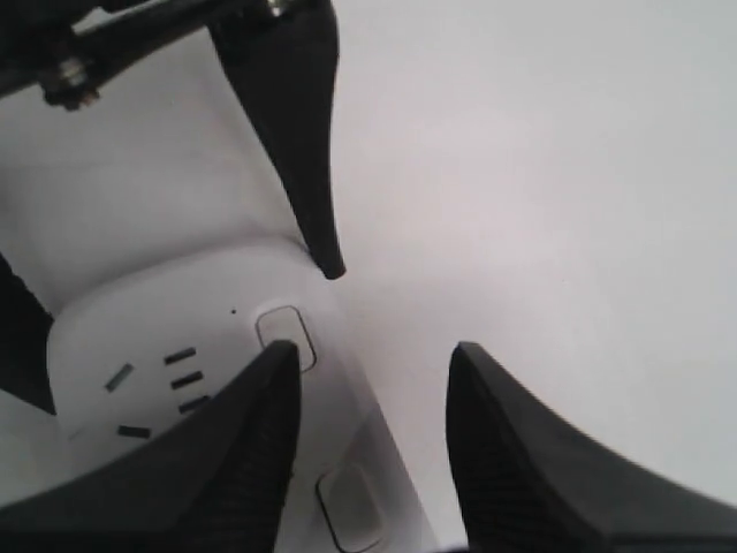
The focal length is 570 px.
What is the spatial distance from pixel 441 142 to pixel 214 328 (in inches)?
4.07

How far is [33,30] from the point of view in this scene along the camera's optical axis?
8.7 centimetres

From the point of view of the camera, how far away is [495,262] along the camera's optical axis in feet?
0.605

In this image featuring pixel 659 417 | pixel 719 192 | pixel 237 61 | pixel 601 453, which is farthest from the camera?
pixel 719 192

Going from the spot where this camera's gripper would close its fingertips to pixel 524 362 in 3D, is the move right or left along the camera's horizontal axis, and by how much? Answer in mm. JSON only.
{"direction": "right", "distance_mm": 46}

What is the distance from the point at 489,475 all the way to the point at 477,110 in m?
0.146

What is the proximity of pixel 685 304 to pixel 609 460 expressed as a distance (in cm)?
13.1

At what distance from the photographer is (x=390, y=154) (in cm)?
19.6

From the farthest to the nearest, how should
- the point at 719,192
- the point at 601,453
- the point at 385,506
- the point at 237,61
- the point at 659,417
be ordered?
the point at 719,192 > the point at 659,417 > the point at 385,506 > the point at 237,61 > the point at 601,453

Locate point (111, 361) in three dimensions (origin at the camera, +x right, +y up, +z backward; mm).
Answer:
(-62, -26, -138)

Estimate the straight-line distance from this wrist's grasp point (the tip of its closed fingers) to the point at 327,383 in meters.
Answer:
0.022

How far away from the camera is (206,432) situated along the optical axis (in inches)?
3.09

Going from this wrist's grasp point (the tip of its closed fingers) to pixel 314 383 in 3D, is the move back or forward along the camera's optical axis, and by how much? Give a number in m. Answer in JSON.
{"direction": "forward", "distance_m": 0.019}

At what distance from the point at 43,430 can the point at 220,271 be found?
0.212ft

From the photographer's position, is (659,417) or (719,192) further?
(719,192)

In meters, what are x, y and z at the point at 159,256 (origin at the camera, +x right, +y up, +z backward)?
(-0.065, -0.001, -0.179)

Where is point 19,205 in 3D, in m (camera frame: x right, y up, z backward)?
(-0.110, 0.015, -0.182)

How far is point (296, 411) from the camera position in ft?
0.373

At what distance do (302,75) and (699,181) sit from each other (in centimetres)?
15.5

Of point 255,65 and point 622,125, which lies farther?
point 622,125

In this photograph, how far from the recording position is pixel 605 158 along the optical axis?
200 millimetres

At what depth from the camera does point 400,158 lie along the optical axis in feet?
0.644

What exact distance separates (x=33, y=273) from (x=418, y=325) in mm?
118

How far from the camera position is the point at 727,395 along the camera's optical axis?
6.82 inches

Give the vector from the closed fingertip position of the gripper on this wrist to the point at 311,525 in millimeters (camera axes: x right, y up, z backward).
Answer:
(-14, -26, -6)

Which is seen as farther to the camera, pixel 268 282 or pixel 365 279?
pixel 365 279

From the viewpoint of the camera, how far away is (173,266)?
0.489 feet
